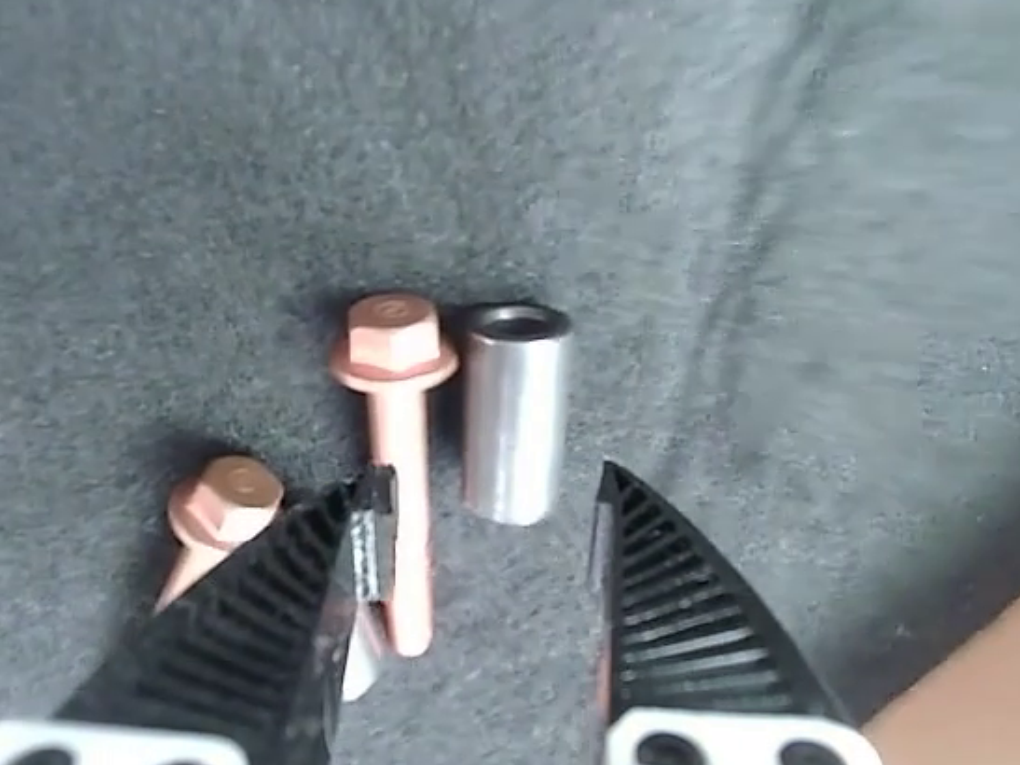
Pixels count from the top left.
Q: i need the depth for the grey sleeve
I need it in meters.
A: About 0.14 m
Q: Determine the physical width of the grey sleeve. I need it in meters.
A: About 0.02 m
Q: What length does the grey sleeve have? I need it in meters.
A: About 0.04 m
